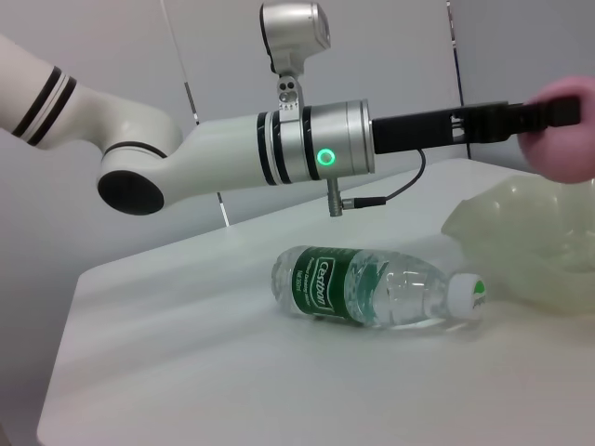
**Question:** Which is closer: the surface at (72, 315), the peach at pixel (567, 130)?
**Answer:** The peach at pixel (567, 130) is nearer.

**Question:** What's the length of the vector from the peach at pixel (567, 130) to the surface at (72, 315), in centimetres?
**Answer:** Approximately 53.5 centimetres.

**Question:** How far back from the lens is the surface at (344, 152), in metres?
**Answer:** It's 0.408 metres away.

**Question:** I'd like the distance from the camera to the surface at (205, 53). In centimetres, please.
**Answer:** About 78.5 centimetres.

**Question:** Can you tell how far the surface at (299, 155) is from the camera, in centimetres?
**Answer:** Approximately 41.2 centimetres.

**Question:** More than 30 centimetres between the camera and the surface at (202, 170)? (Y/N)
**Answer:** Y

